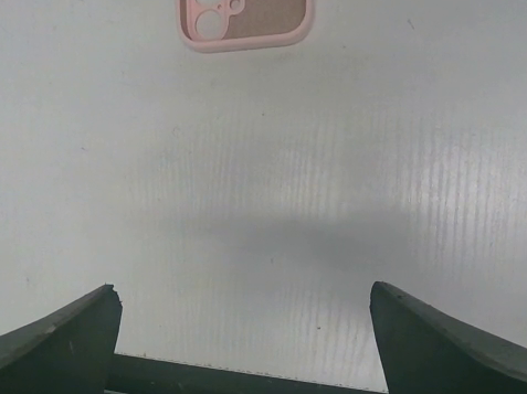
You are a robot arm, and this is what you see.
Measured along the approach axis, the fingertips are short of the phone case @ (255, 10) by 166 millimeters.
